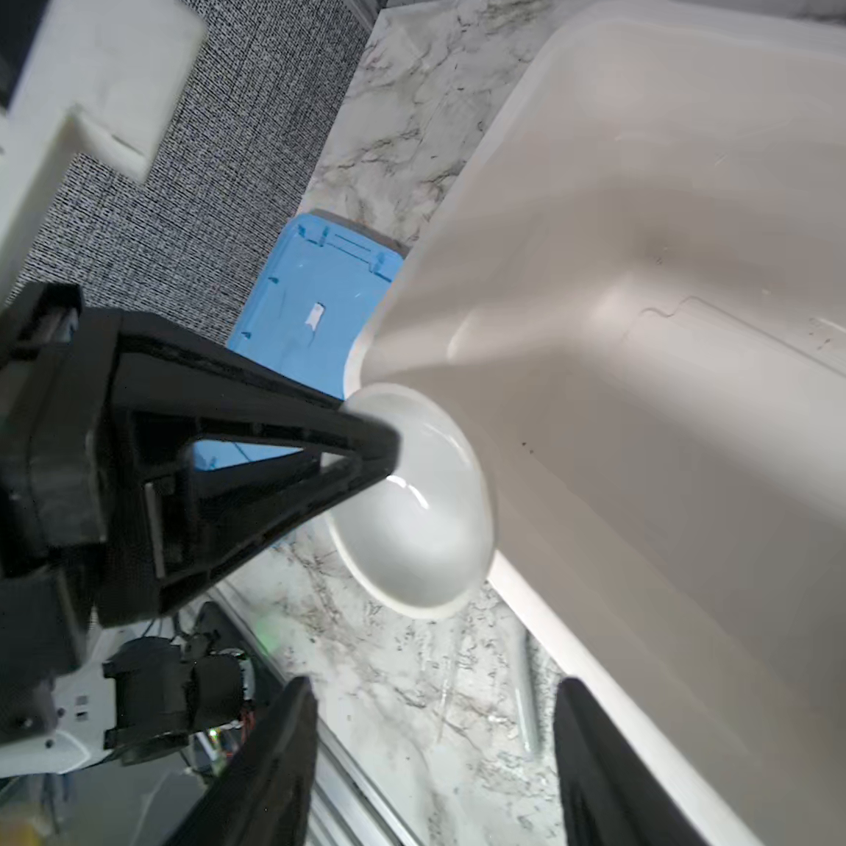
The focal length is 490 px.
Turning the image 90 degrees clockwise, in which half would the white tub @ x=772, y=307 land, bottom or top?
bottom
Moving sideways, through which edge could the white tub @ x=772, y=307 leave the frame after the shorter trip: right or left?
right
